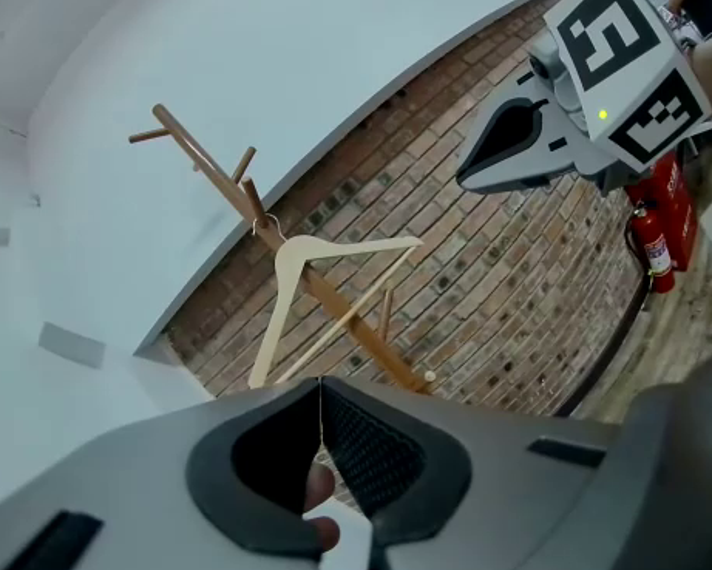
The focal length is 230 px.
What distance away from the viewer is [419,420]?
0.07 m

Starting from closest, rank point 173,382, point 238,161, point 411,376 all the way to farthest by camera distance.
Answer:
1. point 411,376
2. point 238,161
3. point 173,382

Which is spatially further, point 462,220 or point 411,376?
point 462,220

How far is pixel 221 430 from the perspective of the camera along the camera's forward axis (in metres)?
0.06

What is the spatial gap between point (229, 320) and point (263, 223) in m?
0.49

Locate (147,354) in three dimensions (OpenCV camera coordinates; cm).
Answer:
(-70.9, 26.1, 60.2)

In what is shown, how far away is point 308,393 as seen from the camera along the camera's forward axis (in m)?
0.10

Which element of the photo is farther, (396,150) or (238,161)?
(396,150)

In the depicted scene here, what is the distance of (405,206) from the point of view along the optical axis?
0.67 meters

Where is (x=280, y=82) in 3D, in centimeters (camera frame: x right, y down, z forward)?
(-18.2, -54.5, 47.3)

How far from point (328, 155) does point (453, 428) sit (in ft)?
2.40

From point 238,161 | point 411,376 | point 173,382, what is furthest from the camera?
point 173,382

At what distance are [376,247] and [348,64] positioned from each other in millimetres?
532

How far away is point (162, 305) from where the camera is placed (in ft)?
1.75

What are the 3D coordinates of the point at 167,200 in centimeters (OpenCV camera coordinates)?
(-51.6, -23.5, 49.1)

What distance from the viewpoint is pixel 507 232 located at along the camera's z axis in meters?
0.69

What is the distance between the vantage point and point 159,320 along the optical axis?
55.8cm

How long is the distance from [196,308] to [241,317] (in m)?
0.18

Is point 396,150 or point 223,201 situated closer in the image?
point 223,201

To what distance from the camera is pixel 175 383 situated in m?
0.63

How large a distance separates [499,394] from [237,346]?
93.4 cm

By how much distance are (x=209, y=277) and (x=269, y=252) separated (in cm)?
23.1

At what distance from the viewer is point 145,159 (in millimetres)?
466
